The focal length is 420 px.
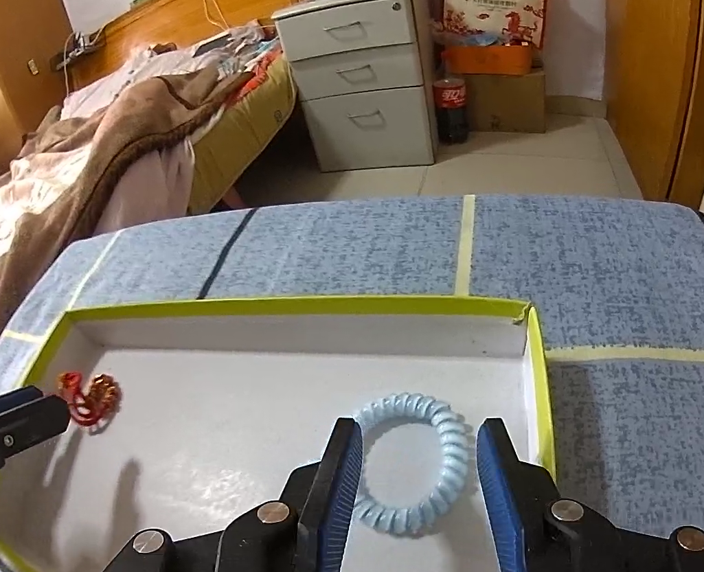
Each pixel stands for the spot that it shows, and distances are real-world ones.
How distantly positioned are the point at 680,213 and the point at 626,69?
3.616 feet

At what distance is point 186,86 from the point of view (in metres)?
1.09

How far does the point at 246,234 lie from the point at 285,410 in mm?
146

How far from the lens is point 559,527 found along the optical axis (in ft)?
0.21

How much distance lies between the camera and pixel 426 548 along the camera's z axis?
0.12 meters

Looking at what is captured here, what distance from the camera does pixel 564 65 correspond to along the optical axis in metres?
1.28

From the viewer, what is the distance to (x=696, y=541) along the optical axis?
49 mm

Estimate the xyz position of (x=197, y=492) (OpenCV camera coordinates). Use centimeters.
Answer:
(-7.0, 8.6, 15.8)

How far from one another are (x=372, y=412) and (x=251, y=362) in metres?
0.07

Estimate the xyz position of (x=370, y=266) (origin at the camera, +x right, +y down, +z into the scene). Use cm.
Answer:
(1.0, -1.0, 22.7)

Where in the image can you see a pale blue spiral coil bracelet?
[413,462]

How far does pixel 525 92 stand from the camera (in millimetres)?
1222

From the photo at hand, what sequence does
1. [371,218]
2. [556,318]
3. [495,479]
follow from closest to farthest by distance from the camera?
[495,479], [556,318], [371,218]

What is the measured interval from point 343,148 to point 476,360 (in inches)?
48.72

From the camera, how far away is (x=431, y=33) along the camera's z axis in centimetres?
117.0

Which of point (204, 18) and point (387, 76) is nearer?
point (387, 76)

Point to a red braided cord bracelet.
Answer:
[91,397]

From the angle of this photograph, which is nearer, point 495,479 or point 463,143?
point 495,479

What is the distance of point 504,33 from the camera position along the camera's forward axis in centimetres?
114.4
